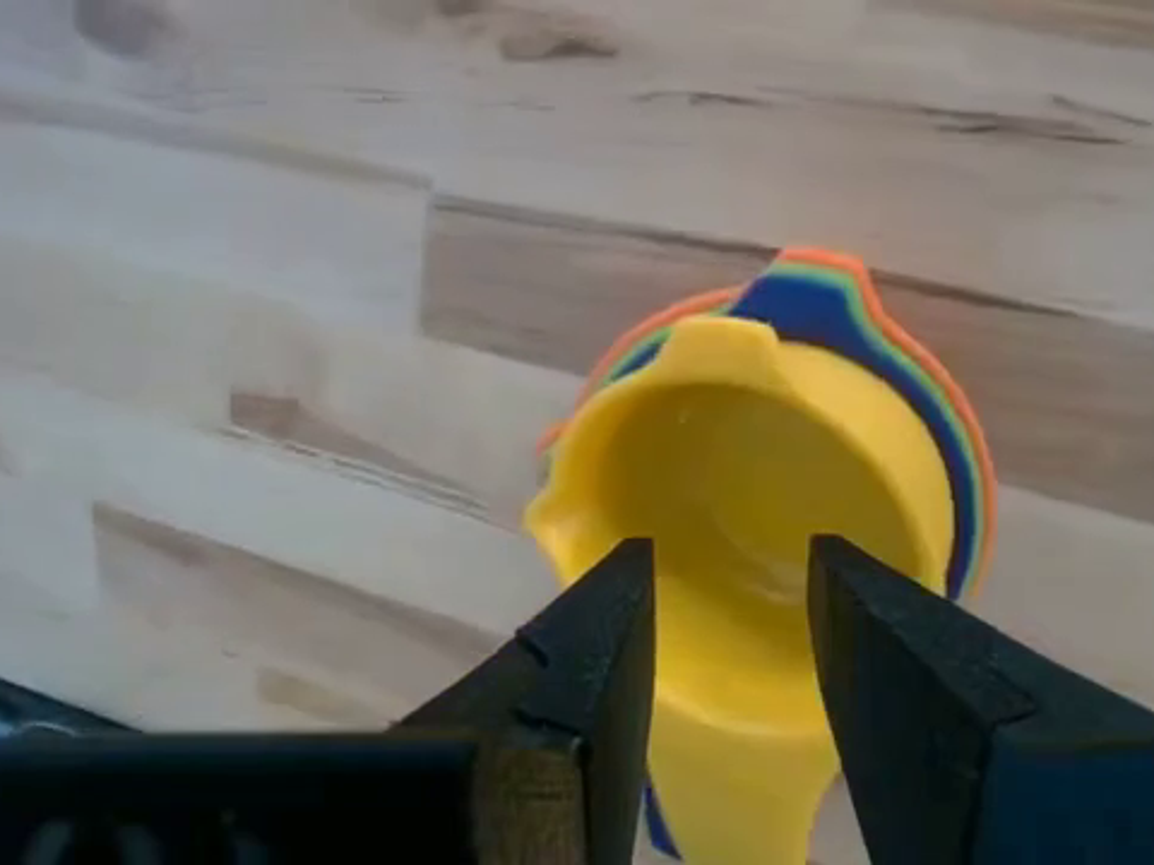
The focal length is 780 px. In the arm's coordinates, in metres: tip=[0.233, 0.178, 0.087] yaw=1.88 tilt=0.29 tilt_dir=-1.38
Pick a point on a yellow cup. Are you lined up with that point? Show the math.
Yellow cup: at (751, 448)
Where the gripper would land: (790, 454)
Error right in the image ≈ -0.007 m
Error up in the image ≈ 0.000 m
Image right, in the arm's axes = (cos(yaw), sin(yaw)) = (cos(1.88), sin(1.88)) = (-0.304, 0.953)
Image up, in the arm's axes = (-sin(yaw), cos(yaw)) = (-0.953, -0.304)
Move = error right * image right + error up * image up = -0.007 * (-0.304, 0.953) + 0.000 * (-0.953, -0.304) = (0.002, -0.007) m
Goal = tip + move = (0.233, 0.178) + (0.002, -0.007) = (0.235, 0.171) m
Distance to move = sqrt(0.002^2 + (-0.007)^2) = 0.007 m
Lined up (within 0.02 m)? 0.007 < 0.02, so yes
